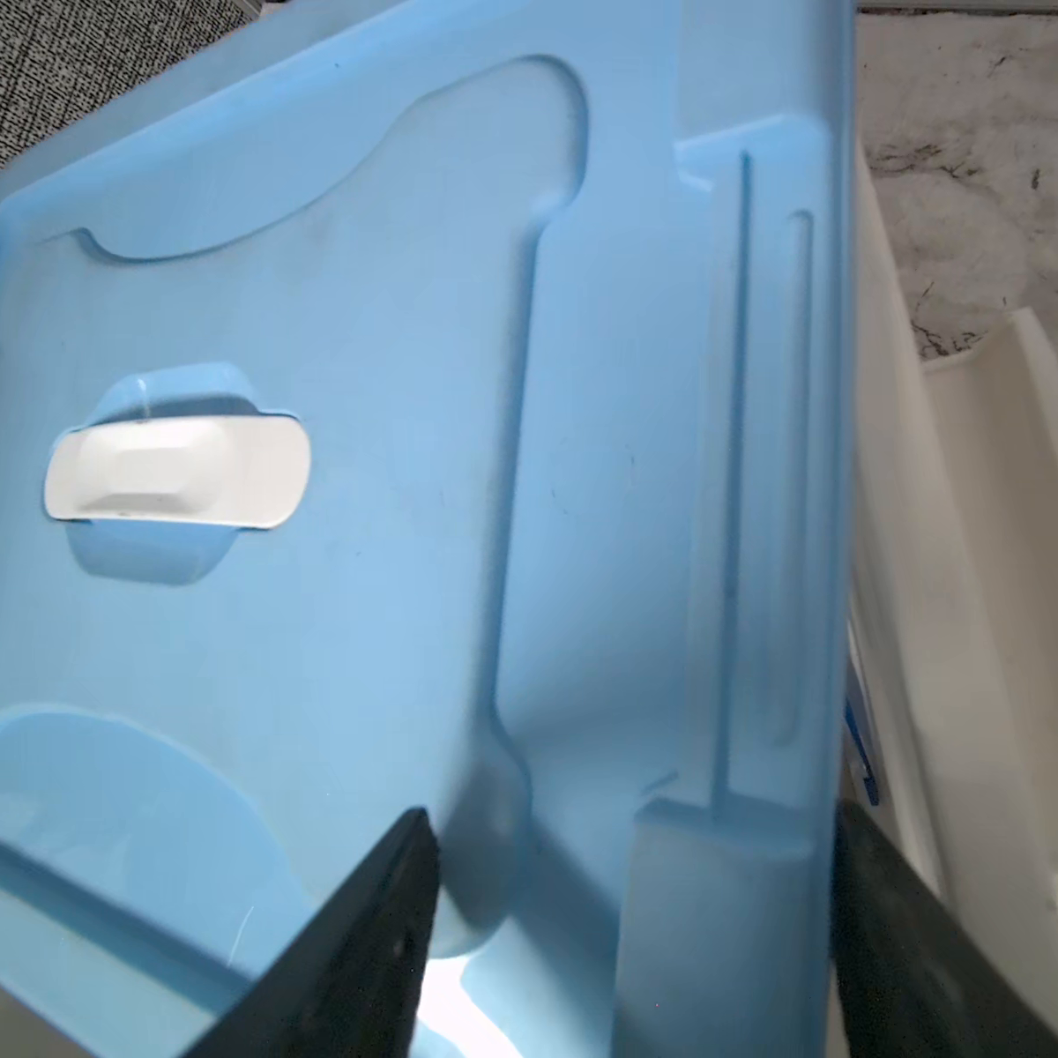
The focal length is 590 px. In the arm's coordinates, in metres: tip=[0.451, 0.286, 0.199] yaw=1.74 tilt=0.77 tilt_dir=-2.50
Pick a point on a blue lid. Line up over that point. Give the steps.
Blue lid: at (473, 233)
Spot straight below the gripper: (609, 844)
Offset right in the picture ≈ -0.026 m
Offset up in the picture ≈ 0.104 m
Picture right, in the arm's axes = (cos(yaw), sin(yaw)) = (cos(1.74), sin(1.74)) = (-0.168, 0.986)
Picture up, in the arm's axes = (-sin(yaw), cos(yaw)) = (-0.986, -0.168)
Move = offset right × picture right + offset up × picture up = -0.026 × (-0.168, 0.986) + 0.104 × (-0.986, -0.168) = (-0.098, -0.043) m
Target = tip + move = (0.451, 0.286) + (-0.098, -0.043) = (0.353, 0.243) m
Distance to move = √((-0.098)² + (-0.043)²) = 0.107 m
Lined up to begin with (within 0.02 m)? 0.107 ≥ 0.02, so no
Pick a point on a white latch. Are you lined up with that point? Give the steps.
White latch: at (202, 468)
Spot straight below the gripper: (609, 844)
Offset right in the picture ≈ -0.105 m
Offset up in the picture ≈ 0.068 m
Picture right, in the arm's axes = (cos(yaw), sin(yaw)) = (cos(1.74), sin(1.74)) = (-0.168, 0.986)
Picture up, in the arm's axes = (-sin(yaw), cos(yaw)) = (-0.986, -0.168)
Move = offset right × picture right + offset up × picture up = -0.105 × (-0.168, 0.986) + 0.068 × (-0.986, -0.168) = (-0.049, -0.115) m
Target = tip + move = (0.451, 0.286) + (-0.049, -0.115) = (0.402, 0.171) m
Distance to move = √((-0.049)² + (-0.115)²) = 0.125 m
Lined up (within 0.02 m)? 0.125 ≥ 0.02, so no
